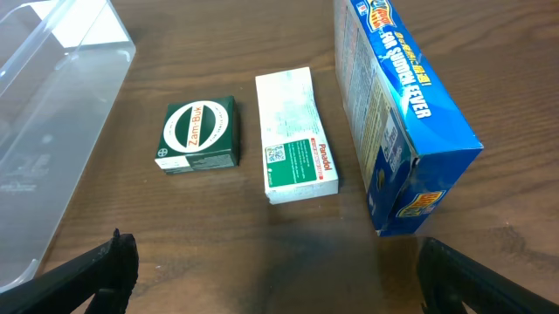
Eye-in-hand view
Measured across, the white-green Panadol box located at column 300, row 168 comes to 47 millimeters.
The camera is separated from the white-green Panadol box located at column 300, row 168 by 201 millimeters.
